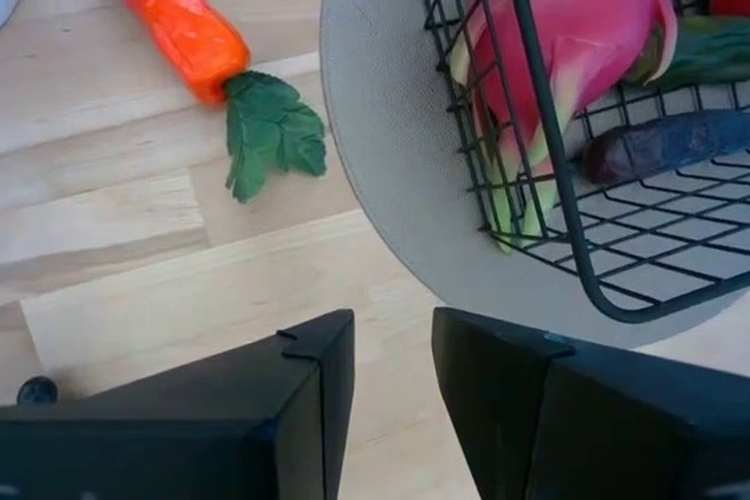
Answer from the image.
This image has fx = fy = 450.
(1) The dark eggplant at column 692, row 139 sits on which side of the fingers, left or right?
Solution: right
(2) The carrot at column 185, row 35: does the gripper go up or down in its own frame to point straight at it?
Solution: up
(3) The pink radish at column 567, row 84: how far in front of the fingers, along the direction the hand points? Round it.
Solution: around 12 cm
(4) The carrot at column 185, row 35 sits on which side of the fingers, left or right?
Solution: left
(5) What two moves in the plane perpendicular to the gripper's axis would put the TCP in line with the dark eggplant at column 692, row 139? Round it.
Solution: right by 19 cm and up by 3 cm
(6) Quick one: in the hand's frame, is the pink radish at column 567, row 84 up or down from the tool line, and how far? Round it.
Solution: up by 6 cm
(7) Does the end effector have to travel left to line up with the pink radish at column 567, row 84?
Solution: no
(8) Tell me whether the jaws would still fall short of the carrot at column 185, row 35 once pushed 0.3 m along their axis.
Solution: no
